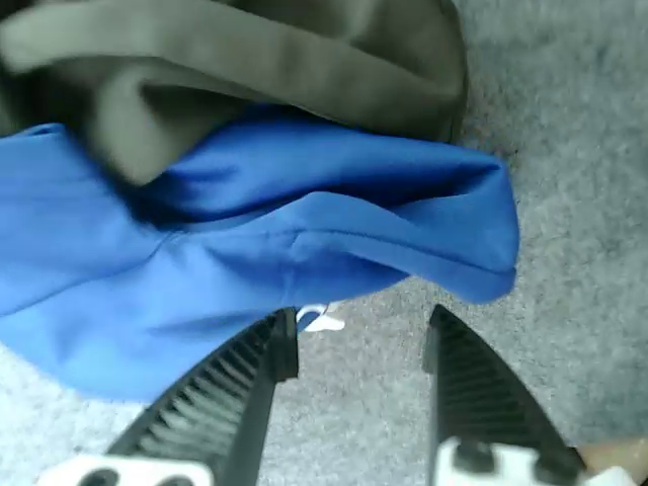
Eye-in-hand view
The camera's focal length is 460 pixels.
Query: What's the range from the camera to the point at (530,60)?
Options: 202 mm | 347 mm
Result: 202 mm
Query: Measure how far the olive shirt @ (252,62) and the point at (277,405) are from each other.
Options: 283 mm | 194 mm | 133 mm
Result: 194 mm
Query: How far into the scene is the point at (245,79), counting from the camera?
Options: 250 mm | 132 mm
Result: 132 mm
